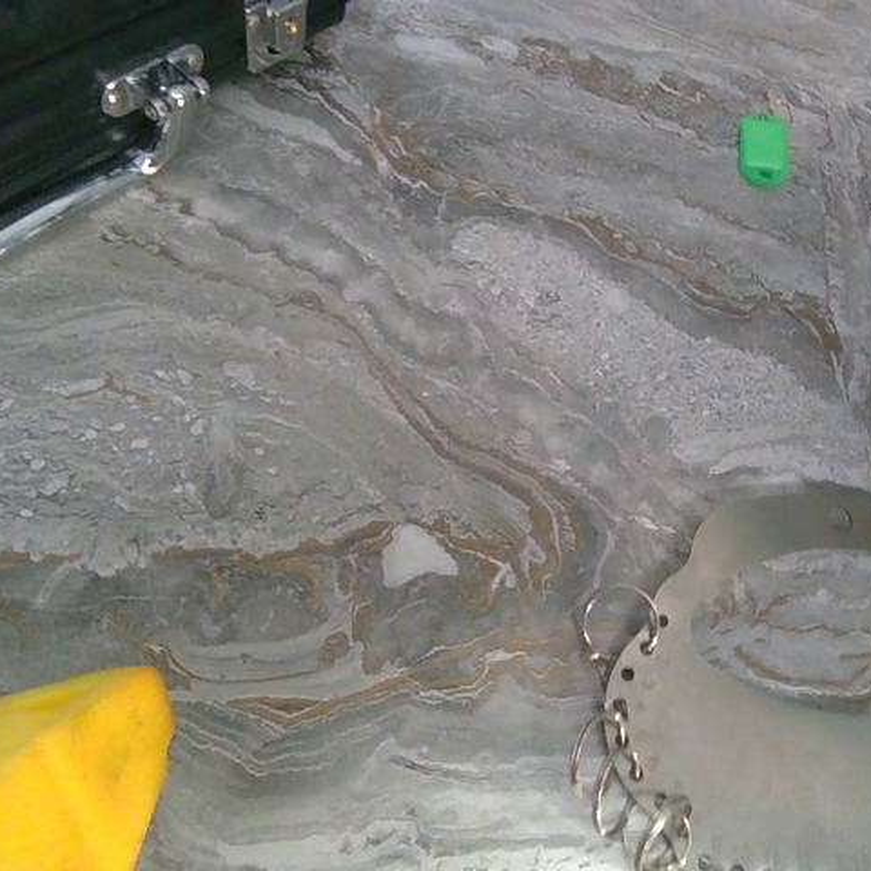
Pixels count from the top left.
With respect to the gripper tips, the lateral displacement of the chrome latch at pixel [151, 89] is 10.9 centimetres to the left.
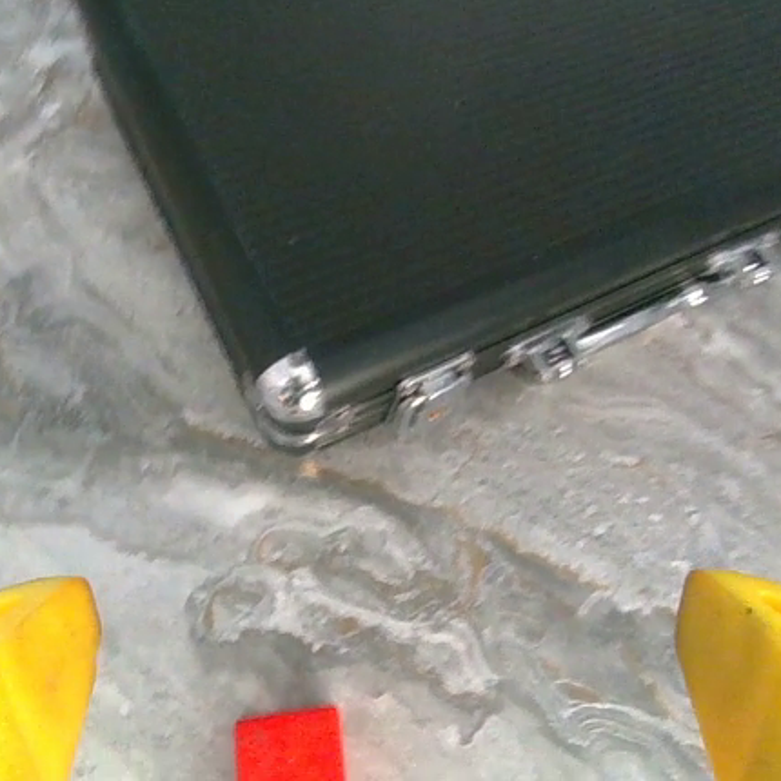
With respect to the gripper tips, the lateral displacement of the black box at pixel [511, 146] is 4.3 centimetres to the right.
